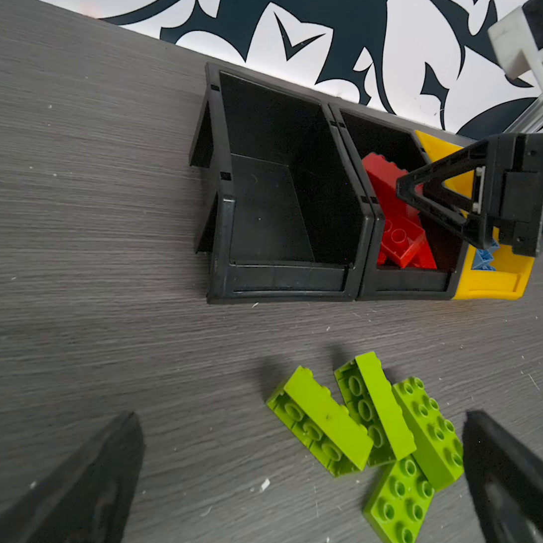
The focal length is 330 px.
Input: The green brick @ x=440, y=449 within 300 mm of the fingers' ends? (Y/N)
Output: Y
Input: how far left or right do the fingers have to go to be in line with the lime green lego @ x=371, y=403
Output: right 53 mm
Input: Report the depth value at the lime green lego @ x=371, y=403.
Output: approximately 233 mm
